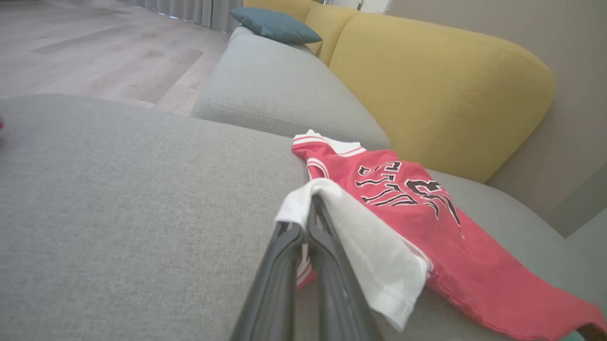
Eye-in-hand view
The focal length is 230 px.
How much distance separates the camera from the blue pillow? Answer in a sentence.
The camera is separated from the blue pillow by 141.4 cm.
how far is the yellow backrest at pixel (427, 85) from the spot at (407, 192) in real life
Answer in a sentence.
A straight line from the spot at (407, 192) to the yellow backrest at pixel (427, 85) would be 52.1 cm long.
